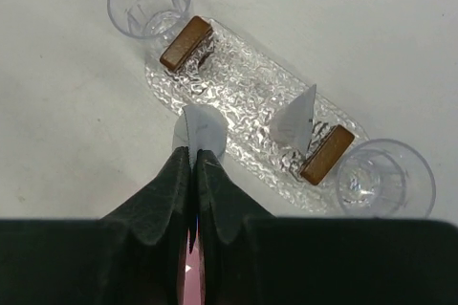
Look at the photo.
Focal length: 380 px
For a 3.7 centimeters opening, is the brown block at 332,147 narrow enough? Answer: yep
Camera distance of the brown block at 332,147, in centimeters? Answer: 33.9 centimeters
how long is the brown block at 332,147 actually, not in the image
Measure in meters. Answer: 0.057 meters
